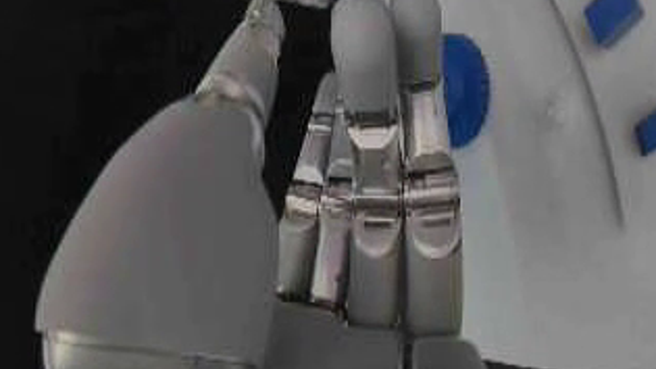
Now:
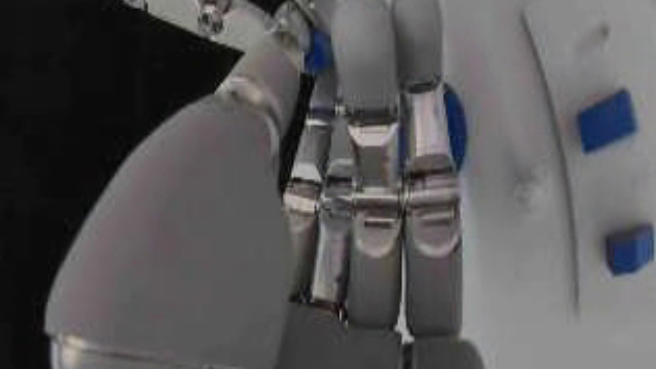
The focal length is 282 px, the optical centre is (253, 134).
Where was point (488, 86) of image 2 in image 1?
[501, 22]
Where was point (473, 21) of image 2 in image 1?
out of view
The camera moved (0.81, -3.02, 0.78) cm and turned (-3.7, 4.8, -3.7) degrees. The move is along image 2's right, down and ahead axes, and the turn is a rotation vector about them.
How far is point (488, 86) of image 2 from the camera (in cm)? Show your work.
In image 1: (501, 22)
Lens distortion: too large to triangulate
Depth: about 12.2 cm
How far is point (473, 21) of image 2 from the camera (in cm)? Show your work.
In image 1: out of view, so can't triangulate
Depth: about 12.8 cm
